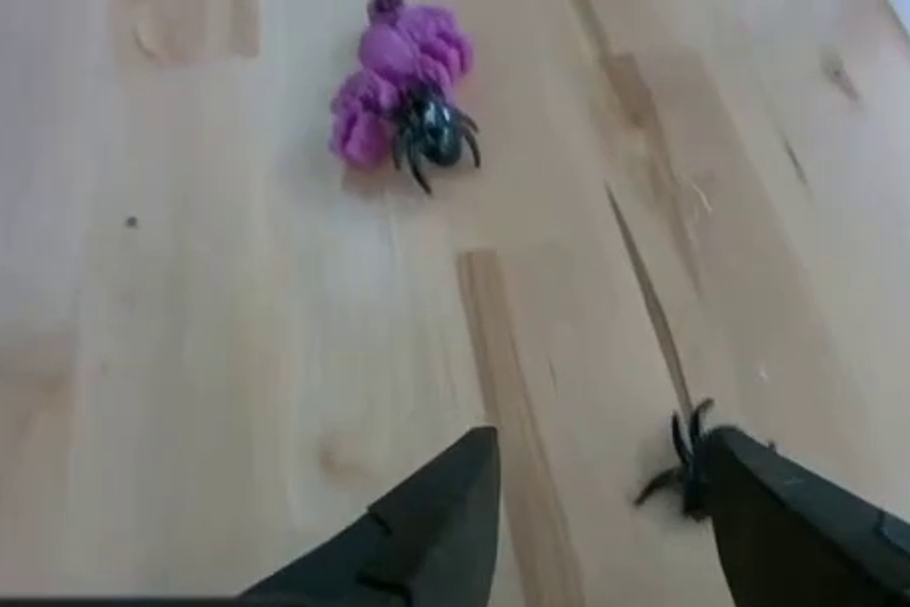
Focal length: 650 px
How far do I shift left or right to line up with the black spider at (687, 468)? 1.8cm right
